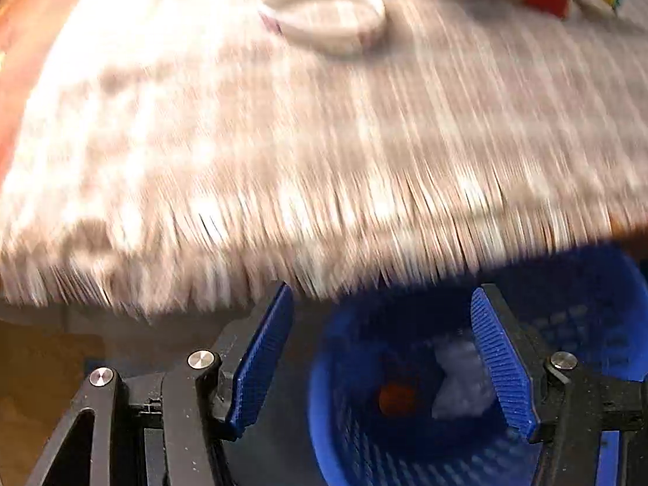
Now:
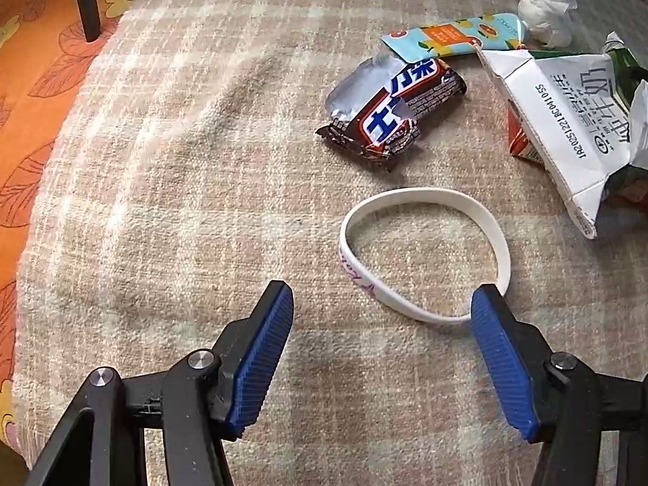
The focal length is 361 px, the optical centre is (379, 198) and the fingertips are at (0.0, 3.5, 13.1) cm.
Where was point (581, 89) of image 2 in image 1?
out of view
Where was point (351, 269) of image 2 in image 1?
[265, 21]
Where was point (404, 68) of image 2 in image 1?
out of view
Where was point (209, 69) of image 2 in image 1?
out of view
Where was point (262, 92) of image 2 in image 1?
out of view
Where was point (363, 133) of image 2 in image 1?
out of view
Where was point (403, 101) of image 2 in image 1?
out of view
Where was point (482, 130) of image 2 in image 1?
out of view
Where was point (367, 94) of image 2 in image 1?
out of view
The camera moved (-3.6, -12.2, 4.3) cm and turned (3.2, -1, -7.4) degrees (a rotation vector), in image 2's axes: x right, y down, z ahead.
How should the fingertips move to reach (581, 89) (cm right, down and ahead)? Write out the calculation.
Match in image 1: out of view, so can't triangulate
Depth ~ 15.1 cm
Right of the camera ~ 9.9 cm
Down from the camera ~ -5.4 cm
From the fingertips = (right, down, depth) - fingertips = (9.9, -5.4, 15.1) - (0.0, 3.5, 13.1) = (9.9, -8.9, 2.0) cm
Between the fingers? no
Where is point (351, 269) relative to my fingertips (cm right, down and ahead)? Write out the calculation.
Match in image 1: (265, 21)
Lens distortion: too large to triangulate
Depth ~ 13.8 cm
Right of the camera = (x - centre x) * depth / focal length = (351 - 379) * 13.8 / 361 = -1.1 cm
Down from the camera = (y - centre y) * depth / focal length = (269 - 198) * 13.8 / 361 = 2.7 cm
From the fingertips = (right, down, depth) - fingertips = (-1.1, 2.7, 13.8) - (0.0, 3.5, 13.1) = (-1.1, -0.8, 0.7) cm
Between the fingers? maybe
